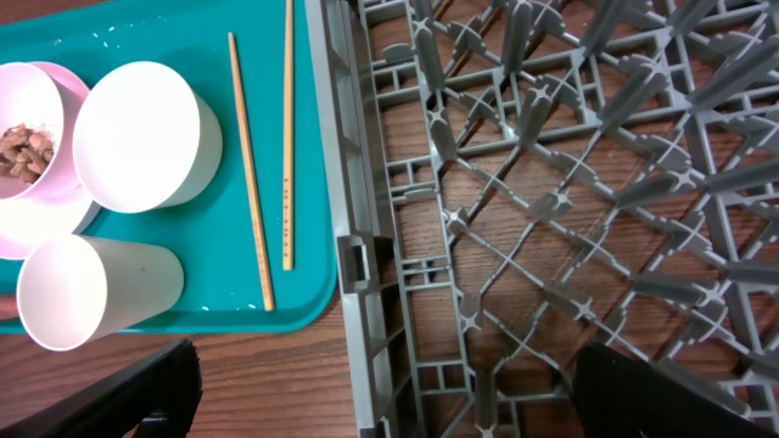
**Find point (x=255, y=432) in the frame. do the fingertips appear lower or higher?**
higher

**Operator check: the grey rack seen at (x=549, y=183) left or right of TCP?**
right

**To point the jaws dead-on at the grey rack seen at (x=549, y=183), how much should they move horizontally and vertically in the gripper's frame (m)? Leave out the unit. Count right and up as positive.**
0.114, -0.022

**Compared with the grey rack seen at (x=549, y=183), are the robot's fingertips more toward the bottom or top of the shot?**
bottom

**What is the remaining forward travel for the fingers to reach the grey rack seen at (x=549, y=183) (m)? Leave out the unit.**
0.191

